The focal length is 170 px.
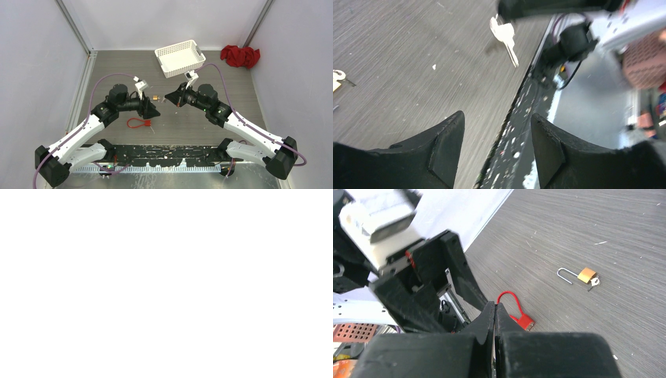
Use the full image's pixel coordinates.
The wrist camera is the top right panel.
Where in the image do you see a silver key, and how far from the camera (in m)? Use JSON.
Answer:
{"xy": [505, 36], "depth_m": 0.111}

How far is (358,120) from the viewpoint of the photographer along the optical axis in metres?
0.260

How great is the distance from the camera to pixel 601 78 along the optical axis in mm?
669

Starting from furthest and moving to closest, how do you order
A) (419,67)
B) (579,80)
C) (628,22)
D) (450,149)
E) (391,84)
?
(579,80), (628,22), (419,67), (391,84), (450,149)

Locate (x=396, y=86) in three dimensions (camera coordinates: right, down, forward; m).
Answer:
(-0.182, -0.017, 0.298)

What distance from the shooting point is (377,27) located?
0.305m

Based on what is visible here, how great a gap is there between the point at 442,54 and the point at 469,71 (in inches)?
2.64

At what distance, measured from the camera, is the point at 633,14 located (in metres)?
0.357

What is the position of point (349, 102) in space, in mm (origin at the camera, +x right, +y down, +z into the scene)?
(-232, 11, 260)

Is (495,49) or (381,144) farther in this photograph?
(495,49)

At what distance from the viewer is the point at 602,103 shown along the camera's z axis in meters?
0.631

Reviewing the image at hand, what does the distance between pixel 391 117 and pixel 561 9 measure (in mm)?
296

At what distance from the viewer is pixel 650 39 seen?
2.268 ft

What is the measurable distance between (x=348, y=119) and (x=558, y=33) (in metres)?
0.579

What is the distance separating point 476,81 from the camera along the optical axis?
383 mm

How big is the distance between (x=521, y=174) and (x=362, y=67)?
0.371 meters

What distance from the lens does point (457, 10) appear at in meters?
0.402

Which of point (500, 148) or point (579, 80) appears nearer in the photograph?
point (500, 148)
